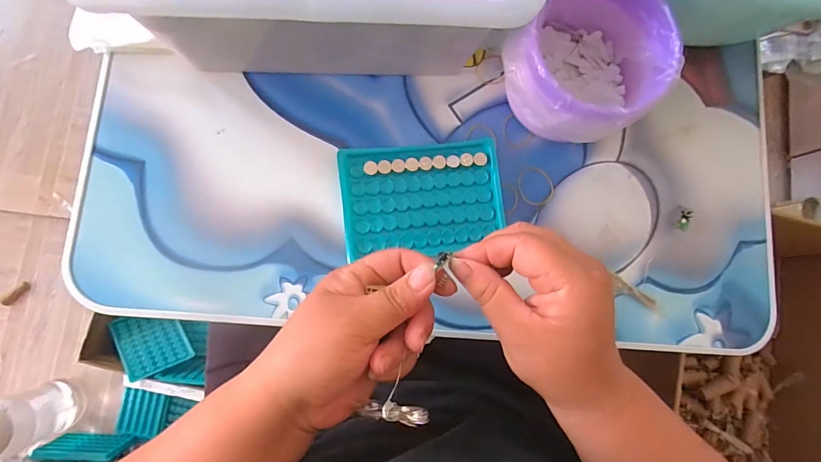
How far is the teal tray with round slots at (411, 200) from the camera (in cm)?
33.0
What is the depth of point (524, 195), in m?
0.347
